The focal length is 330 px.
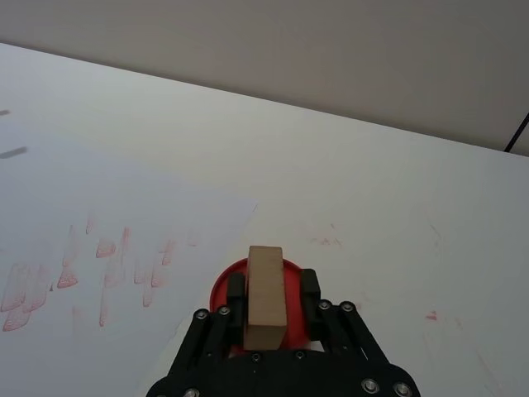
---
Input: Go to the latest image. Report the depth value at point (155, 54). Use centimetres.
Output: 42.7 cm
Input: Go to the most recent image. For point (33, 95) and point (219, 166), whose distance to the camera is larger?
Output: point (33, 95)
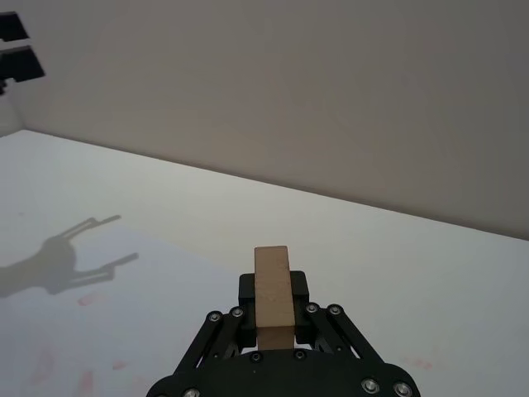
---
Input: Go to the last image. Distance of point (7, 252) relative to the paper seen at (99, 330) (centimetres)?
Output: 17.9 cm
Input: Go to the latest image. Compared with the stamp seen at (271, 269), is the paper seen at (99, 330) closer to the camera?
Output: no
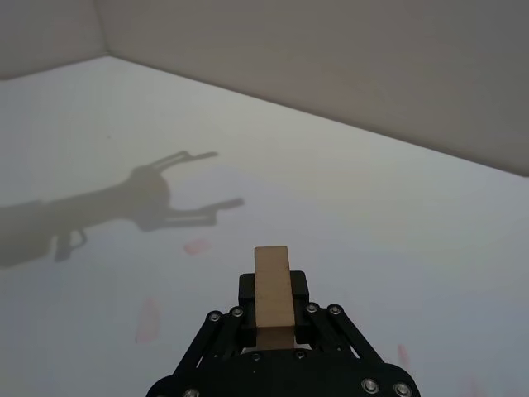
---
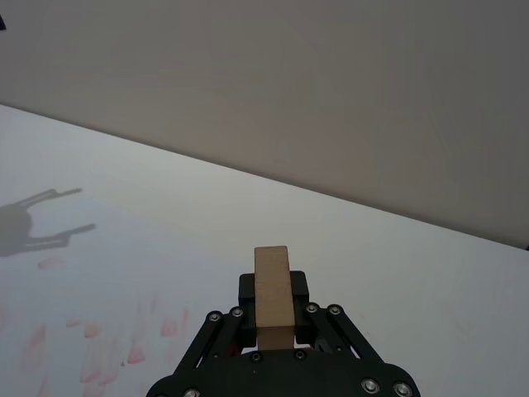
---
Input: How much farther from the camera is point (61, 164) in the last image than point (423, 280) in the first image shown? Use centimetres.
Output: 21.8 cm
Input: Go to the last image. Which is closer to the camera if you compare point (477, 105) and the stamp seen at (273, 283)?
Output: the stamp seen at (273, 283)
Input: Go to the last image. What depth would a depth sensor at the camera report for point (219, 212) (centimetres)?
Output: 37.6 cm
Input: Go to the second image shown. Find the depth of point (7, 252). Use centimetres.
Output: 36.5 cm
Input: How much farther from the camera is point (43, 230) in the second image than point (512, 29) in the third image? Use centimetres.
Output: 12.3 cm
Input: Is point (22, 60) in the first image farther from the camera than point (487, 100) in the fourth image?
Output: yes
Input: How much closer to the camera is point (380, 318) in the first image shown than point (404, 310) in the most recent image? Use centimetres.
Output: 7.8 cm
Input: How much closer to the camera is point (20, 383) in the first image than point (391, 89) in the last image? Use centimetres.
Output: 18.0 cm
